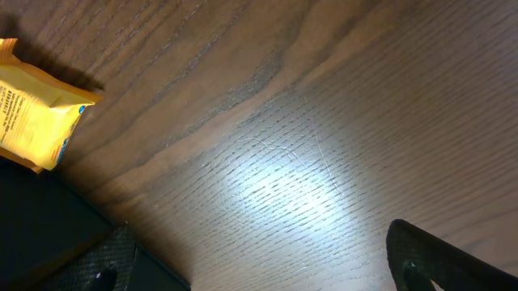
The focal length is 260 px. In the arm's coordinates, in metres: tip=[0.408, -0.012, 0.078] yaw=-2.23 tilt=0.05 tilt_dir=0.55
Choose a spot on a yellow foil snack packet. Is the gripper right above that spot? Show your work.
Yellow foil snack packet: at (44, 103)
Going straight down, the gripper lands at: (263, 142)
Error right in the picture ≈ -0.123 m
Error up in the picture ≈ 0.031 m
Picture right, in the arm's axes = (cos(yaw), sin(yaw)) = (cos(-2.23), sin(-2.23)) = (-0.612, -0.790)
Picture up, in the arm's axes = (-sin(yaw), cos(yaw)) = (0.790, -0.612)
Move = error right * picture right + error up * picture up = -0.123 * (-0.612, -0.790) + 0.031 * (0.790, -0.612) = (0.100, 0.078) m
Goal = tip + move = (0.408, -0.012) + (0.100, 0.078) = (0.508, 0.066) m
Length of the move = sqrt(0.100^2 + 0.078^2) = 0.127 m
Lined up (within 0.02 m)? 0.127 >= 0.02, so no
